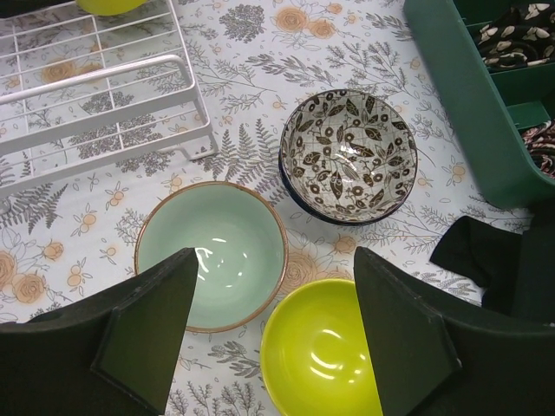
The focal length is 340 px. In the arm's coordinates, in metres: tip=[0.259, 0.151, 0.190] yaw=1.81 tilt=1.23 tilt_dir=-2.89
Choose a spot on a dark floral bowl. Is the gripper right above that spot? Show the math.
Dark floral bowl: pixel (351, 152)
Going straight down, the gripper lands at: (279, 290)
Offset right in the image ≈ 0.069 m
Offset up in the image ≈ 0.136 m
Image right, in the arm's axes = (cos(yaw), sin(yaw)) = (cos(1.81), sin(1.81)) = (-0.237, 0.972)
Image up, in the arm's axes = (-sin(yaw), cos(yaw)) = (-0.972, -0.237)
Move = offset right × image right + offset up × image up = 0.069 × (-0.237, 0.972) + 0.136 × (-0.972, -0.237) = (-0.149, 0.035) m
Target = tip + move = (0.259, 0.151) + (-0.149, 0.035) = (0.110, 0.186) m
Distance to move = √((-0.149)² + 0.035²) = 0.153 m
Lined up (within 0.02 m)? 0.153 ≥ 0.02, so no
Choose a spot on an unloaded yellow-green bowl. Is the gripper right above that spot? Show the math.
Unloaded yellow-green bowl: pixel (325, 355)
Going straight down, the gripper lands at: (279, 290)
Offset right in the image ≈ 0.037 m
Offset up in the image ≈ -0.047 m
Image right, in the arm's axes = (cos(yaw), sin(yaw)) = (cos(1.81), sin(1.81)) = (-0.237, 0.972)
Image up, in the arm's axes = (-sin(yaw), cos(yaw)) = (-0.972, -0.237)
Move = offset right × image right + offset up × image up = 0.037 × (-0.237, 0.972) + (-0.047) × (-0.972, -0.237) = (0.037, 0.047) m
Target = tip + move = (0.259, 0.151) + (0.037, 0.047) = (0.296, 0.198) m
Distance to move = √(0.037² + 0.047²) = 0.060 m
Lined up (within 0.02 m)? 0.060 ≥ 0.02, so no
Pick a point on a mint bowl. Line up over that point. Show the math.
Mint bowl: pixel (212, 251)
Going straight down, the gripper lands at: (279, 290)
Offset right in the image ≈ -0.060 m
Offset up in the image ≈ 0.038 m
Image right, in the arm's axes = (cos(yaw), sin(yaw)) = (cos(1.81), sin(1.81)) = (-0.237, 0.972)
Image up, in the arm's axes = (-sin(yaw), cos(yaw)) = (-0.972, -0.237)
Move = offset right × image right + offset up × image up = -0.060 × (-0.237, 0.972) + 0.038 × (-0.972, -0.237) = (-0.023, -0.067) m
Target = tip + move = (0.259, 0.151) + (-0.023, -0.067) = (0.236, 0.084) m
Distance to move = √((-0.023)² + (-0.067)²) = 0.071 m
Lined up to begin with (within 0.02 m)? 0.071 ≥ 0.02, so no
